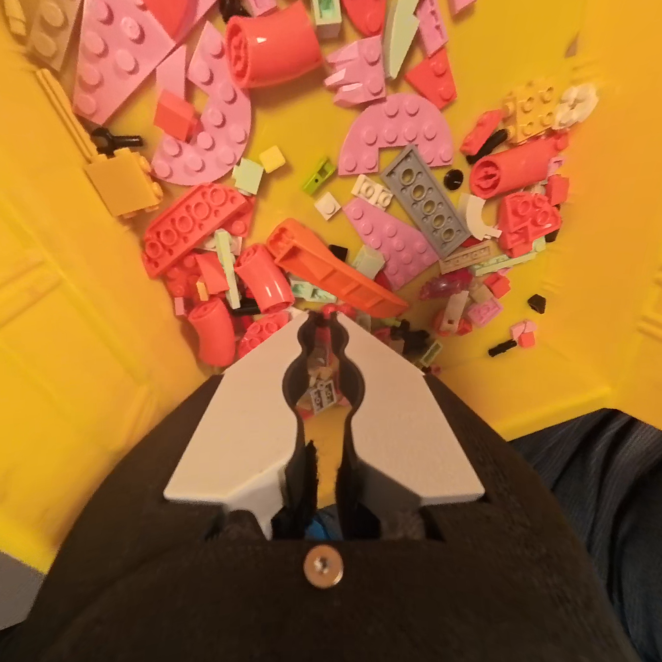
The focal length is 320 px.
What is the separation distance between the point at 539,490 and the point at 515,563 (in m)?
0.018

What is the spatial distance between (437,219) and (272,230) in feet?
0.237

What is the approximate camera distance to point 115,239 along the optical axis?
11.2 cm

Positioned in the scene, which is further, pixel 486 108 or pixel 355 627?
pixel 486 108

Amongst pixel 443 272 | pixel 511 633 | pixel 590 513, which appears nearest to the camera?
pixel 511 633

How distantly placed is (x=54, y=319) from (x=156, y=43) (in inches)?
3.44

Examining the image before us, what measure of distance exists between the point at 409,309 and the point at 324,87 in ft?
0.335

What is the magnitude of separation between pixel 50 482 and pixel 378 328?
0.450 ft

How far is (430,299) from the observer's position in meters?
0.171

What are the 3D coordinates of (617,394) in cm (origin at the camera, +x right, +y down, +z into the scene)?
(14.4, 3.3, 16.1)

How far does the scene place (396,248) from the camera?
14.7 cm

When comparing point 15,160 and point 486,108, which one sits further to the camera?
point 486,108

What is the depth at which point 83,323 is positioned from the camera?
87mm

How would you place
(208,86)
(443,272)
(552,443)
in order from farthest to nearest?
(552,443) > (443,272) > (208,86)

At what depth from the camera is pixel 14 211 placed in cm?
7.7

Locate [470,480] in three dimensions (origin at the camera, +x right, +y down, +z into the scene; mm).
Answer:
(29, 32, 66)

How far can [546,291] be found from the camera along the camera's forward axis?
0.181m

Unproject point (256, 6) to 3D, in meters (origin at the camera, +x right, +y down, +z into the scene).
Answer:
(-0.022, -0.097, 0.102)

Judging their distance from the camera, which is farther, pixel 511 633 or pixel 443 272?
pixel 443 272

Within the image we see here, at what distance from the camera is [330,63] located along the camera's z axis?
0.113 metres

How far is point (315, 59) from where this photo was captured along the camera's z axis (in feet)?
0.339

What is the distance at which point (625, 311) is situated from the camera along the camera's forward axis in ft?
0.475

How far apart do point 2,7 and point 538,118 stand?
0.578 ft
